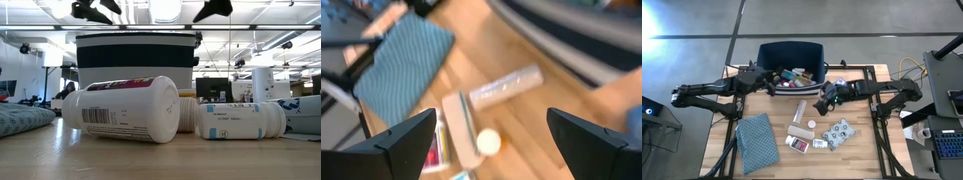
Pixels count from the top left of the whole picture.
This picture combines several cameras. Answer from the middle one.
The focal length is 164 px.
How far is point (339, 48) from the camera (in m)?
0.484
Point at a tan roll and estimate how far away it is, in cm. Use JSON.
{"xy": [459, 127], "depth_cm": 34.9}
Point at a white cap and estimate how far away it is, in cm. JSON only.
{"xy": [488, 141], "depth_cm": 30.0}
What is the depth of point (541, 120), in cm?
33.7
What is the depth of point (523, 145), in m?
0.335
